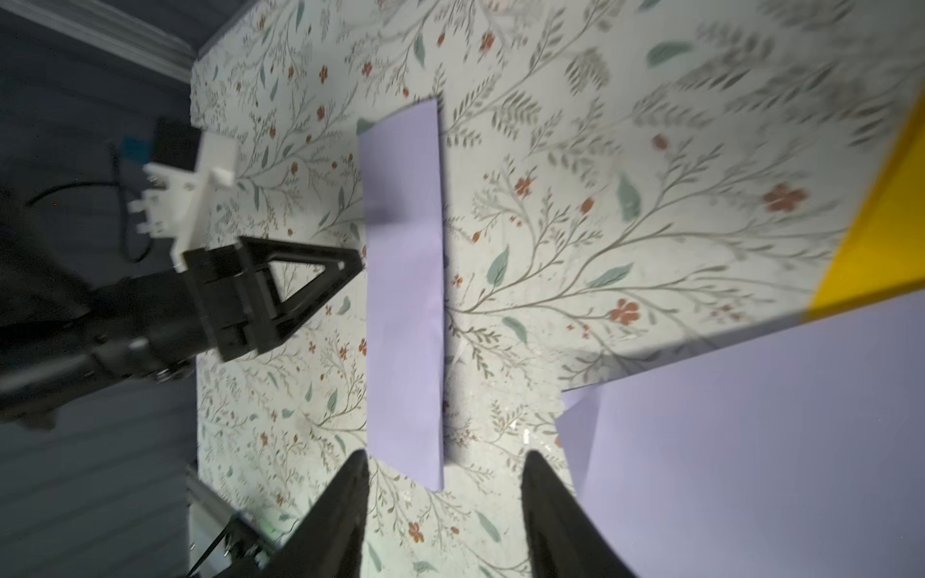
Query: How far to the left or right of where the gripper is pointing is the paper seen at column 400, row 147? Use inches. A rough figure will do. Spell it out.
Result: left: two inches
Query: For the paper seen at column 400, row 147, give the up-or-down offset from the gripper's boresight in the wrist image. Use inches. A rough figure will do. Spell it out.
Result: up: two inches
Query: Along the gripper's forward direction, how far do the fingertips have left to the paper seen at column 400, row 147? Use inches. A rough figure will do. Spell it out.
Result: eleven inches
